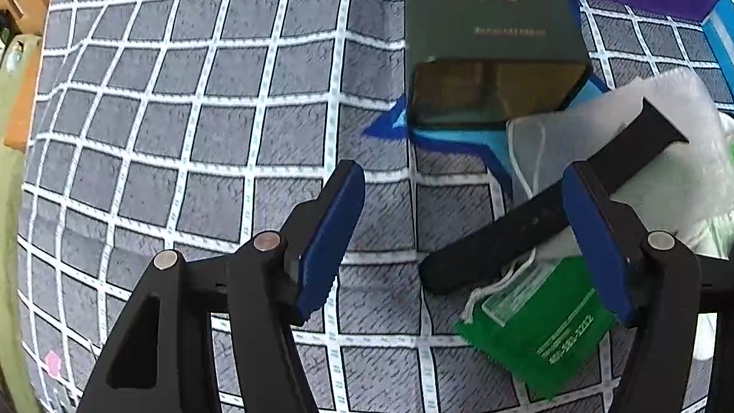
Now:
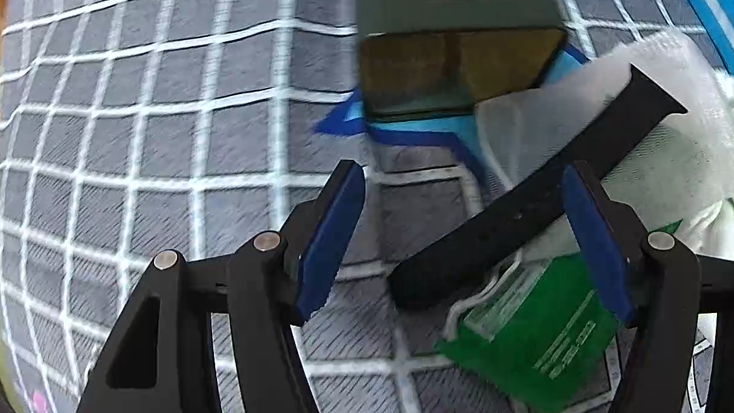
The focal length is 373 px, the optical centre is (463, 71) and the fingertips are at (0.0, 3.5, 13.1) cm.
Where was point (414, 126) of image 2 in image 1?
[452, 136]
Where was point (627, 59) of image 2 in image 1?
[641, 92]
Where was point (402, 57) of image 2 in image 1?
[444, 75]
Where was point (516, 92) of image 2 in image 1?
[542, 113]
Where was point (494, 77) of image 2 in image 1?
[524, 99]
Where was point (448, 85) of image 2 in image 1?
[484, 102]
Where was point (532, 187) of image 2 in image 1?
[548, 198]
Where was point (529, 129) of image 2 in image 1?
[551, 147]
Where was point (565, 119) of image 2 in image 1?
[583, 141]
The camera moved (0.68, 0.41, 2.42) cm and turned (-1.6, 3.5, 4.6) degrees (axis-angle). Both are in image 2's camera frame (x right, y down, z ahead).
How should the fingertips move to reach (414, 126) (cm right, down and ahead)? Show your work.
In image 1: (452, 136)
Lens distortion: small
Without the rotation = (452, 136) rotated by (1.6, -3.5, -4.6) degrees = (434, 127)
Disparity in x = 434 - 414 = 20 px
Pixels from centre = 434 - 463 = -29 px
Depth = (focal length * move right - pixels from centre * move ahead) / disparity = (373 * 0.68 - (-29) * 2.42) / 20 = (253.64 - (-70.18)) / 20 = 323.82 / 20 = 16.2 cm
Right of the camera = (x - centre x) * depth / focal length = (414 - 463) * 16.2 / 373 = -2.1 cm
Down from the camera = (y - centre y) * depth / focal length = (126 - 71) * 16.2 / 373 = 2.4 cm
From the fingertips = (right, down, depth) - fingertips = (-2.1, 2.4, 16.2) - (0.0, 3.5, 13.1) = (-2.1, -1.1, 3.1) cm
Would the fingertips close on that exact spot? no
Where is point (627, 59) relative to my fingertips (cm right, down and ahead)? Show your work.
In image 1: (641, 92)
Lens distortion: too large to triangulate
Depth by eye: about 15.5 cm
Right of the camera: about 7.3 cm
Down from the camera: about -0.5 cm
From the fingertips = (right, down, depth) - fingertips = (7.3, -0.5, 15.5) - (0.0, 3.5, 13.1) = (7.3, -4.0, 2.4) cm
Would the fingertips close on that exact spot? no
